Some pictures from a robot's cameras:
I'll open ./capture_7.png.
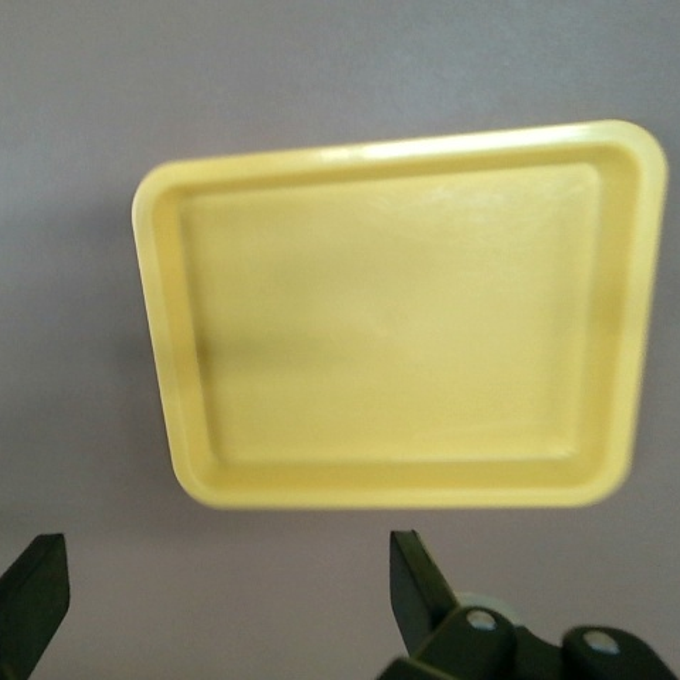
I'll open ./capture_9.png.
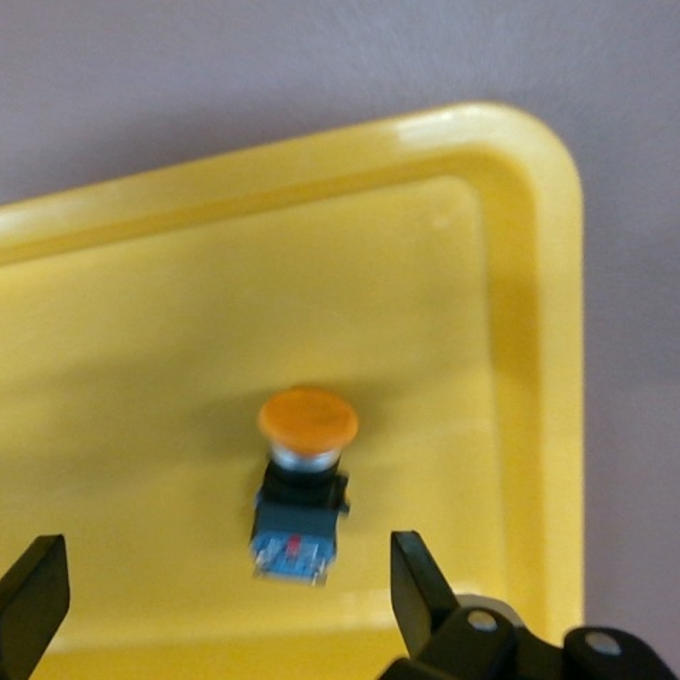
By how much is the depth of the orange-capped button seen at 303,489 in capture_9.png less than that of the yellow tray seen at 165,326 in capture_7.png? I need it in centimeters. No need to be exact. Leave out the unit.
18
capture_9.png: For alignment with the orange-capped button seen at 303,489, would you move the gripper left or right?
right
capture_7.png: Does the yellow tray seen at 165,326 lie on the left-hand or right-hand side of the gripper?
left
